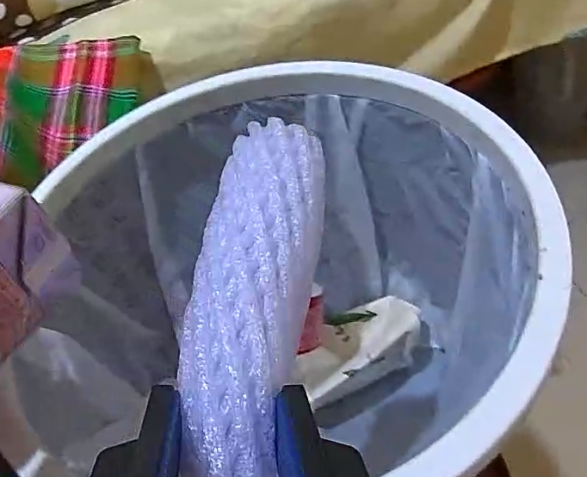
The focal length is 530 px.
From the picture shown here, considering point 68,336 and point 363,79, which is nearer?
point 68,336

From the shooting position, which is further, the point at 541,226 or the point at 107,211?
the point at 107,211

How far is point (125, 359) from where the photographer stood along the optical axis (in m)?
0.287

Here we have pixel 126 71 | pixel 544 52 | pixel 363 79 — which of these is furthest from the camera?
pixel 544 52

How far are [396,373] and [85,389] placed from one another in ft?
0.603

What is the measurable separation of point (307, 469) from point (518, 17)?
0.740 m

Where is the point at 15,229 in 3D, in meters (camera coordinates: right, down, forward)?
(-0.078, -0.003, 0.136)

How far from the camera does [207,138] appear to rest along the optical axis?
0.296 metres

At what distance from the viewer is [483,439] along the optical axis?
12.8cm

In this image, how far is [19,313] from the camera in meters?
0.142

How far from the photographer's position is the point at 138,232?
0.982ft

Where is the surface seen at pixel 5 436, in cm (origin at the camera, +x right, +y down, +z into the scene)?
(-9.6, 6.7, 15.1)

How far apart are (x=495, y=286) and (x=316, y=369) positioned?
4.71 inches

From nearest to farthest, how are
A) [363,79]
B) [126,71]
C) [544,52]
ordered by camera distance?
[363,79]
[126,71]
[544,52]

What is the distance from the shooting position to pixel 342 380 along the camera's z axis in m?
0.300

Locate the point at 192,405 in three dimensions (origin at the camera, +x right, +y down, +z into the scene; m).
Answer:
(-0.022, 0.038, 0.114)

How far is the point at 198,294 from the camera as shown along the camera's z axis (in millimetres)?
134

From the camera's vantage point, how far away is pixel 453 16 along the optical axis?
633mm

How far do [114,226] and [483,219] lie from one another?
0.637 feet

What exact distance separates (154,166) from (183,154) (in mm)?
18

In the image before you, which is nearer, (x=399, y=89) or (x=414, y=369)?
(x=399, y=89)

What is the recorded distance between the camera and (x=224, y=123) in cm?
29.4

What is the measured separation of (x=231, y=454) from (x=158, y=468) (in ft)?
0.087
